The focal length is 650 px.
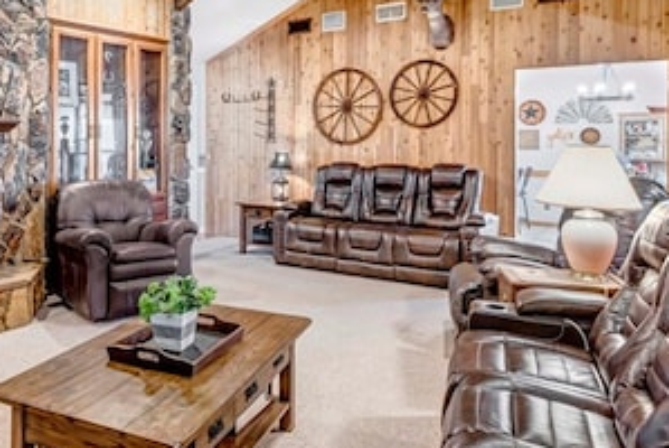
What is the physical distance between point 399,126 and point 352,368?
13.5 feet

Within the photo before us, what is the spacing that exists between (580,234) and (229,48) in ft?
19.1

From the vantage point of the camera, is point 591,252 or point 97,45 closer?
point 591,252

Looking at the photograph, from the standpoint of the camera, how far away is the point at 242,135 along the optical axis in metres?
8.37

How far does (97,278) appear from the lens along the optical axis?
4647 mm

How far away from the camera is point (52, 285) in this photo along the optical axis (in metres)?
5.27

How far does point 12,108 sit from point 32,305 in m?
1.57

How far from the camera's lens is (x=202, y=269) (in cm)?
658

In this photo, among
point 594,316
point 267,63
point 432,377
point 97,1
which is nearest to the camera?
point 594,316

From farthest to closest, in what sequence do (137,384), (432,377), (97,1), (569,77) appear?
(569,77) → (97,1) → (432,377) → (137,384)

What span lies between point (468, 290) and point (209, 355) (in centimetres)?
201

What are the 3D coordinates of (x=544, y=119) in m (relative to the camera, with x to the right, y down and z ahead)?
(2.05, -1.08, 6.92)

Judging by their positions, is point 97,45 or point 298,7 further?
point 298,7

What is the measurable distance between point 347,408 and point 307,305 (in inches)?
79.3

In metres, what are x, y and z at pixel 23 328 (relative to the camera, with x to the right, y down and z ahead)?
(-2.27, 0.76, 4.53)

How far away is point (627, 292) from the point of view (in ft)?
10.3

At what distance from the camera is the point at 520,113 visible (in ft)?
23.0

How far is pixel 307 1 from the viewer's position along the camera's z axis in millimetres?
7809

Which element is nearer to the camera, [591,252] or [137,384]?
[137,384]

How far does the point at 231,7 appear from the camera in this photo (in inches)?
281

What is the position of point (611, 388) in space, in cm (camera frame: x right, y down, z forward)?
(96, 57, 266)

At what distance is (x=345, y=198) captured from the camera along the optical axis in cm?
719

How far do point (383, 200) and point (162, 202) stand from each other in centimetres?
233
